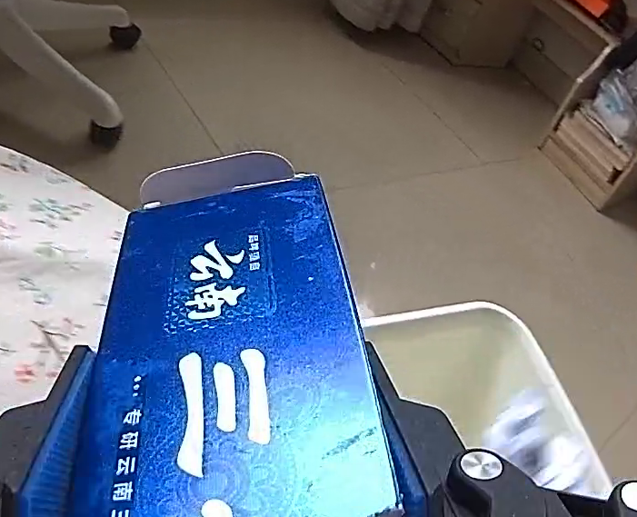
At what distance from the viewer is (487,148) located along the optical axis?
1263 millimetres

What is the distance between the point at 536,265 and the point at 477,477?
1.017 metres

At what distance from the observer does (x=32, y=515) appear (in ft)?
0.224

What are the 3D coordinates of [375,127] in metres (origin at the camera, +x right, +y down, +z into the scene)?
(0.122, -0.266, 1.131)

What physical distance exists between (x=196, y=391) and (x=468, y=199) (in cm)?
103.6

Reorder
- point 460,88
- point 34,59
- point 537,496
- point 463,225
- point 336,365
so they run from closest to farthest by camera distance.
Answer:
point 537,496 → point 336,365 → point 34,59 → point 463,225 → point 460,88

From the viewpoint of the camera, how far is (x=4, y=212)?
1.198 ft

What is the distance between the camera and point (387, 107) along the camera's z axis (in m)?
1.209

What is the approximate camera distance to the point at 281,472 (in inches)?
3.49

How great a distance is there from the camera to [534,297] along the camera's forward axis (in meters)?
0.951

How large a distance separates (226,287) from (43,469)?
6.0cm

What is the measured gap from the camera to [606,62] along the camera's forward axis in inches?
47.05

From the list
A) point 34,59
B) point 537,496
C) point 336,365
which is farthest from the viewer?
point 34,59

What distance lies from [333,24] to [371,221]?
768 mm

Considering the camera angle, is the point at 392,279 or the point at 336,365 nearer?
the point at 336,365

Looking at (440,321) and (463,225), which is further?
(463,225)

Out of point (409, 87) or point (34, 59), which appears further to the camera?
point (409, 87)

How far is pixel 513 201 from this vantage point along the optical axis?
114.8cm

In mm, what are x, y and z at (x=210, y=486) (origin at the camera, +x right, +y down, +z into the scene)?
(-17, 38, 87)

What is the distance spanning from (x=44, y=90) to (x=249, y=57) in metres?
0.469

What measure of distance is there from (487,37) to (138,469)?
1697 millimetres

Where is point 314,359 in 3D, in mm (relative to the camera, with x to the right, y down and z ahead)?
(0, 20, 108)

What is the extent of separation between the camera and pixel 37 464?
0.076m
